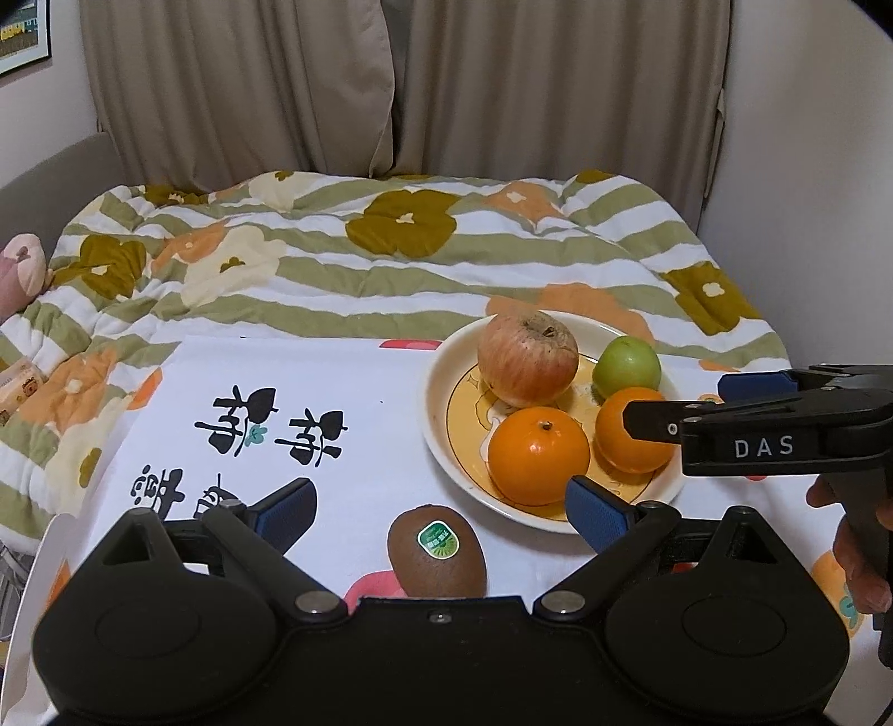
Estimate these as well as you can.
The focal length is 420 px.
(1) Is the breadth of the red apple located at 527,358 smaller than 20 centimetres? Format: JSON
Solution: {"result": true}
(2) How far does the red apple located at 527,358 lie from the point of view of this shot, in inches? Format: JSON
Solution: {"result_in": 10.4}
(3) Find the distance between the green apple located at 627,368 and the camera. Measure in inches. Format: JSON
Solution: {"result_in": 11.0}
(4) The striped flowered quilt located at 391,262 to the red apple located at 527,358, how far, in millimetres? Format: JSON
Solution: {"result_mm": 611}
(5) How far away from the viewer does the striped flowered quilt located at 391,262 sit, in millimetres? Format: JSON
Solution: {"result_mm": 807}
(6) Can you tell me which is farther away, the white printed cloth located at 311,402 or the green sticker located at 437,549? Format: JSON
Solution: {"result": "white printed cloth"}
